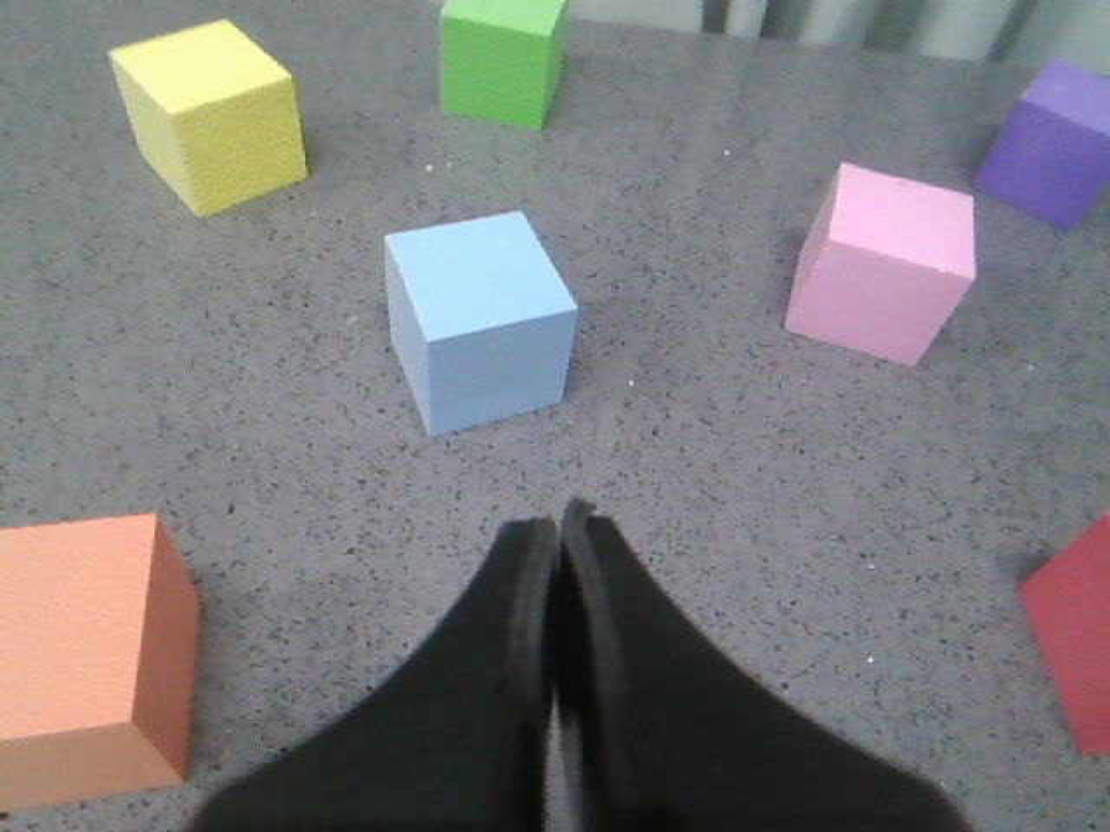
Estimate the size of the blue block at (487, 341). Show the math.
Physical span ≈ 8.1 cm
Endpoints: (461, 222), (504, 415)
Span in the image = √((504 − 461)² + (415 − 222)²) = 198 px
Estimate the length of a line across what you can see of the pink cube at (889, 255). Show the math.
Physical span ≈ 8.0 cm
Endpoints: (865, 350), (909, 180)
Span in the image = √((909 − 865)² + (350 − 180)²) = 176 px
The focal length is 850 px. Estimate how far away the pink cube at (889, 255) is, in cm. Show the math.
Depth = focal length × physical span ÷ span in the image = 850 × 8.0 ÷ 176 = 38.6 cm
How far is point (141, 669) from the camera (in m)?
0.223
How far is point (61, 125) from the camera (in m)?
0.455
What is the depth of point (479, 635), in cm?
8.6
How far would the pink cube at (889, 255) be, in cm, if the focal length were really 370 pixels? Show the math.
Depth = focal length × physical span ÷ span in the image = 370 × 8.0 ÷ 176 = 16.8 cm
